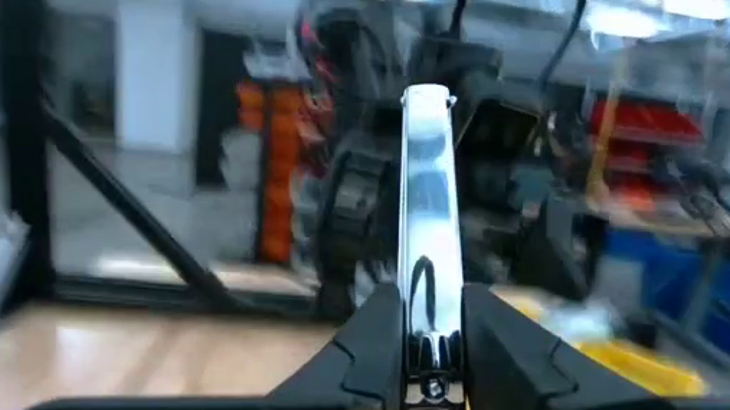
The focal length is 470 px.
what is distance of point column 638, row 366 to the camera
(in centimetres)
48.7 cm
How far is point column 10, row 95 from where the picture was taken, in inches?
19.8 in
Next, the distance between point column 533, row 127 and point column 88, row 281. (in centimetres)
56.8 cm
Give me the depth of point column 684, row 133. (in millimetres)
3707 mm
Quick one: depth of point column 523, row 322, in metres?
0.080 m
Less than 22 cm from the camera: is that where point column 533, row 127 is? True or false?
False
